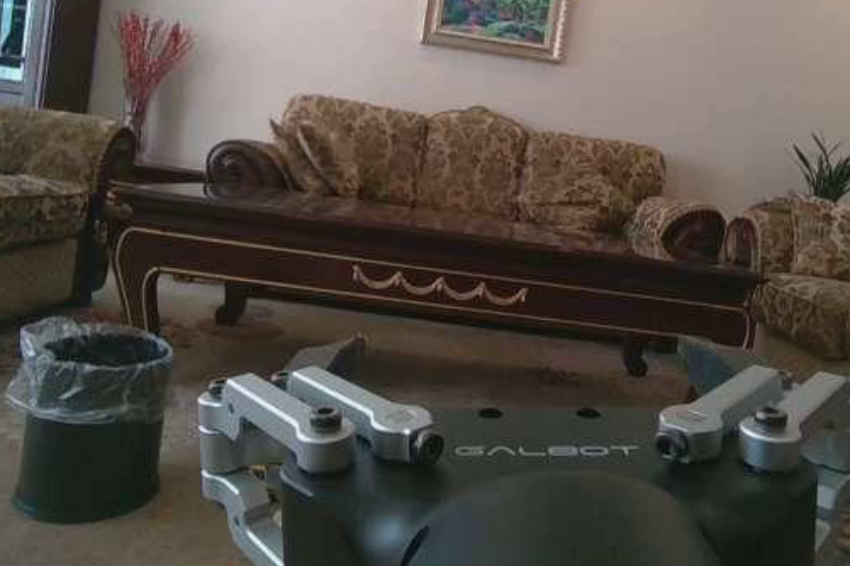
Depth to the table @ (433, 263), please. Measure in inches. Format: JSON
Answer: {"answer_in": 67.1}
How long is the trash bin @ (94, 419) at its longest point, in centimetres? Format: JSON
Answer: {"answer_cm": 34.2}
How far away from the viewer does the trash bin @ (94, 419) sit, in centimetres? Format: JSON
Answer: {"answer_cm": 106.3}
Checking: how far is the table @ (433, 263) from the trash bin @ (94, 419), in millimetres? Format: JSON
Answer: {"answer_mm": 832}
